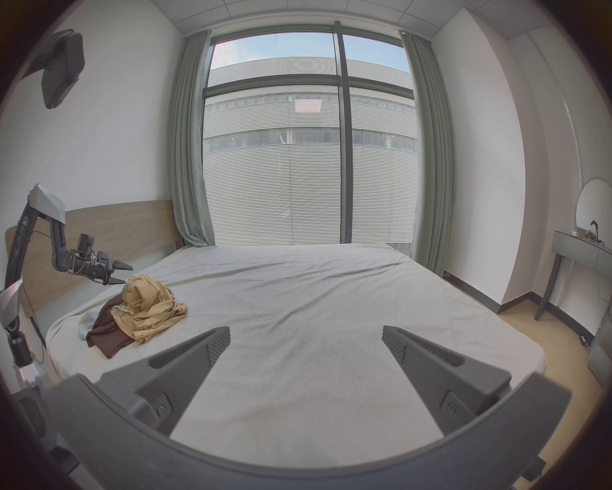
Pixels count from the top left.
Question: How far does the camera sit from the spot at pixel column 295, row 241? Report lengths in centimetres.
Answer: 162.1 centimetres

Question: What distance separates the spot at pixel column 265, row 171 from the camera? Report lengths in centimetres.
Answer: 145.4 centimetres

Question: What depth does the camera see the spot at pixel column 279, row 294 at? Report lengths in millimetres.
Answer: 683 millimetres

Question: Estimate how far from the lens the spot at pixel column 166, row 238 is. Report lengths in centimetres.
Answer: 118.7 centimetres

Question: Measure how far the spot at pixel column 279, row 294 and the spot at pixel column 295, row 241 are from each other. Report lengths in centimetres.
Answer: 96.9 centimetres

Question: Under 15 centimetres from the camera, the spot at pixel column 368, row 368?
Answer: nope

